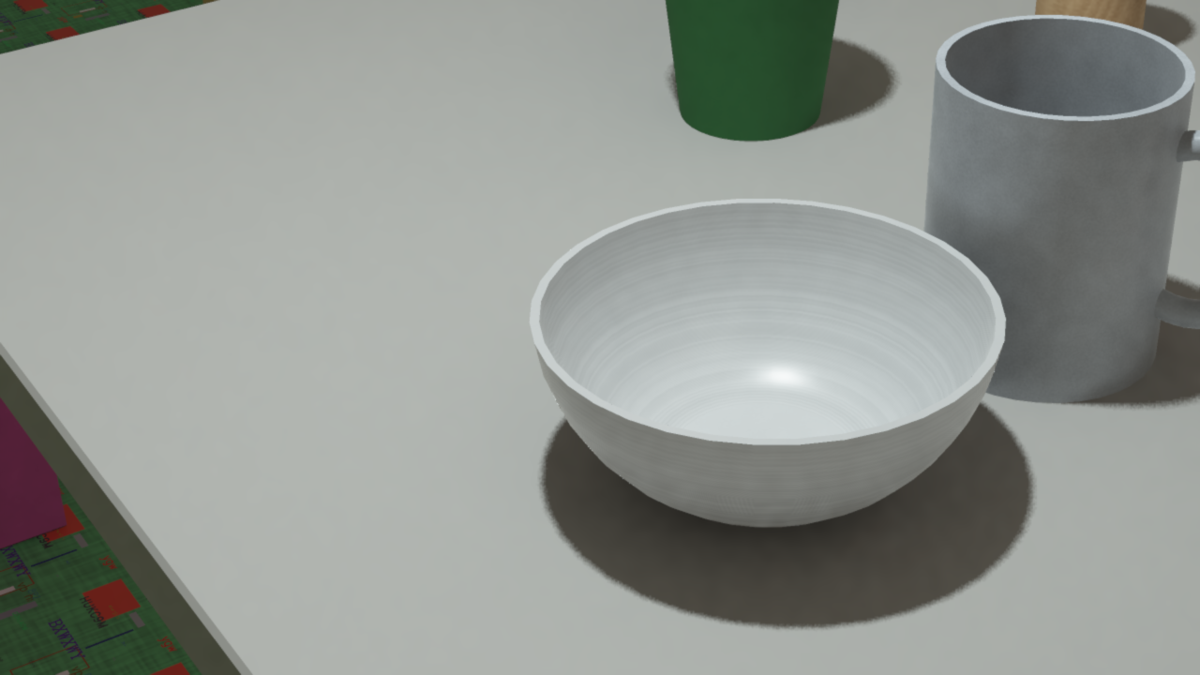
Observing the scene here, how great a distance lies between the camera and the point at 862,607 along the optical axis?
1.984 feet

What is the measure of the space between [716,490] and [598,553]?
0.177ft

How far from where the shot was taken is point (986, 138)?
65.4 cm

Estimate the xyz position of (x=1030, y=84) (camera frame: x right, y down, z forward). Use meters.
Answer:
(0.150, -0.088, 0.719)

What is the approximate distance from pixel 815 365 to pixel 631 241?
0.07m

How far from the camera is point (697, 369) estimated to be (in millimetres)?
696

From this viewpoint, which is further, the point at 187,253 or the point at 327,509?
the point at 187,253

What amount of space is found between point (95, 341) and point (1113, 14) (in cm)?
45.7

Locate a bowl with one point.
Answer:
(767, 354)

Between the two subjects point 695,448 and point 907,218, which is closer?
point 695,448

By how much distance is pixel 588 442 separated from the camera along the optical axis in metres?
0.62

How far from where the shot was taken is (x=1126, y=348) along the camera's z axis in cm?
69.0

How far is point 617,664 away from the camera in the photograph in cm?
58.6

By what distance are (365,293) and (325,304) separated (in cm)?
1.5

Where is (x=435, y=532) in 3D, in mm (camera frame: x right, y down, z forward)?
(-51, 60, 640)

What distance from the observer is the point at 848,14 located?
3.203ft

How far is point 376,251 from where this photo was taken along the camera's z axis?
792 millimetres

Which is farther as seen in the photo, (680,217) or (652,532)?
(680,217)
